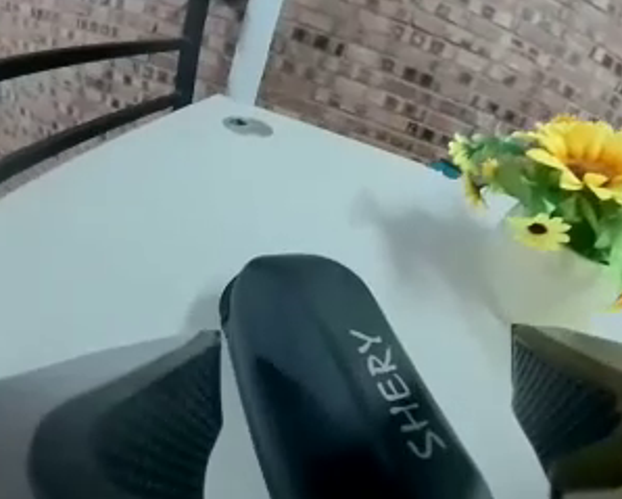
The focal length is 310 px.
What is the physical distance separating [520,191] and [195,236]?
0.232 m

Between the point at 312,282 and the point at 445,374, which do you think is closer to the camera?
the point at 312,282

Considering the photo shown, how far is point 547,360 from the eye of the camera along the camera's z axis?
61 mm

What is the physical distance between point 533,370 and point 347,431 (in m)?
0.054

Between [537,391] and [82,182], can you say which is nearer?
[537,391]

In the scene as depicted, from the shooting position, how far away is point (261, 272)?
0.443 feet

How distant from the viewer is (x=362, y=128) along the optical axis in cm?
104.2

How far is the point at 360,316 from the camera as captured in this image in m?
0.119

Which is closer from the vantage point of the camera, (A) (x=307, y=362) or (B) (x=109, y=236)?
(A) (x=307, y=362)

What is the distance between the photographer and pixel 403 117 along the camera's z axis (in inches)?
38.86

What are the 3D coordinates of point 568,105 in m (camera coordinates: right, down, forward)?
(0.924, -0.487, 0.811)

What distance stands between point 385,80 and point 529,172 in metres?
0.920

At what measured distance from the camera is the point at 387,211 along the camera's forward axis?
0.316 m

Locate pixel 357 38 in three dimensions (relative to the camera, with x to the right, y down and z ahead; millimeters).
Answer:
(134, -679, 860)

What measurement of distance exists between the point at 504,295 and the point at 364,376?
0.182m

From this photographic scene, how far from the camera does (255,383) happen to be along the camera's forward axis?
0.362 ft

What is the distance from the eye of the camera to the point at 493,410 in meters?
0.171

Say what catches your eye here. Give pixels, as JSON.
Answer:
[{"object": "black glasses case", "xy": [355, 462]}]
